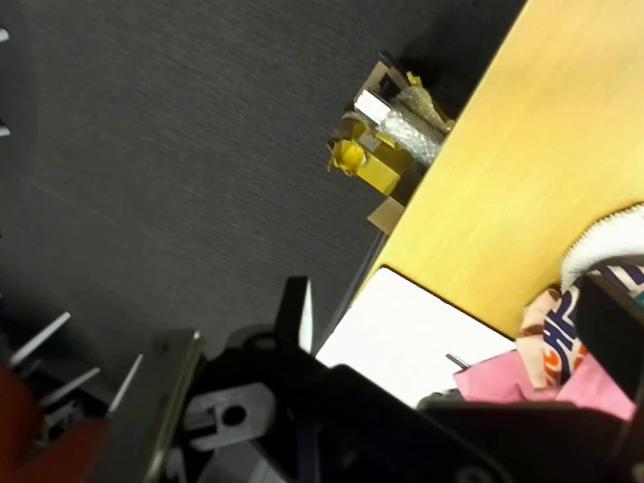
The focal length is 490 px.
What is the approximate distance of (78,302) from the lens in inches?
105.60

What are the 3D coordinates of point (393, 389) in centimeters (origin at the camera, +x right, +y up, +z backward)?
(10.3, -21.3, -70.0)

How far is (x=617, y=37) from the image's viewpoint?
1.229 feet

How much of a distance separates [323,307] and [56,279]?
1497 mm

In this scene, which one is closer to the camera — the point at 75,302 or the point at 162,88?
the point at 162,88

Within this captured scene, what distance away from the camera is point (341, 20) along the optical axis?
1.354 meters

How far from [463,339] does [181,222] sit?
5.391 feet

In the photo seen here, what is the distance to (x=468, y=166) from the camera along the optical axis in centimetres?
48.0

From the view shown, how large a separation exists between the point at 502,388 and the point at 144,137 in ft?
5.402

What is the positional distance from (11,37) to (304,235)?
1.271 meters

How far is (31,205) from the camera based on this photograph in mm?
2361

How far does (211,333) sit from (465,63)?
1695 mm

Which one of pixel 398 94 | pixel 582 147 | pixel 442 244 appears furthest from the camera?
pixel 398 94

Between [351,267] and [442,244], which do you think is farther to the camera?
[351,267]

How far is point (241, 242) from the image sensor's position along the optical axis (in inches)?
77.99

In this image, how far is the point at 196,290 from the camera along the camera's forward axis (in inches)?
88.87

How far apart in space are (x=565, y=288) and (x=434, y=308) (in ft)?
0.522

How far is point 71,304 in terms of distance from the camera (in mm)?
2718

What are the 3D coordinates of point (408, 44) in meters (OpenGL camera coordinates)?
(0.233, 0.531, -1.314)

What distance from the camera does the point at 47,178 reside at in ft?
7.261

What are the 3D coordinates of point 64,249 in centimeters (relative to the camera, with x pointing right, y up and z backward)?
(-122.5, -4.0, -246.3)

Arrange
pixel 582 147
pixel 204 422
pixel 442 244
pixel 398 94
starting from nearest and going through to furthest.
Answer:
pixel 204 422
pixel 582 147
pixel 442 244
pixel 398 94
